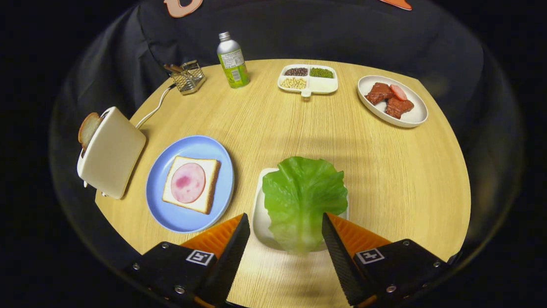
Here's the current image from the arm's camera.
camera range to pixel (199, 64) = 76.0 cm
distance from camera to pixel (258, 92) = 40.0 cm
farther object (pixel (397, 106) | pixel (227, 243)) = pixel (397, 106)
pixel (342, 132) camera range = 28.9 cm
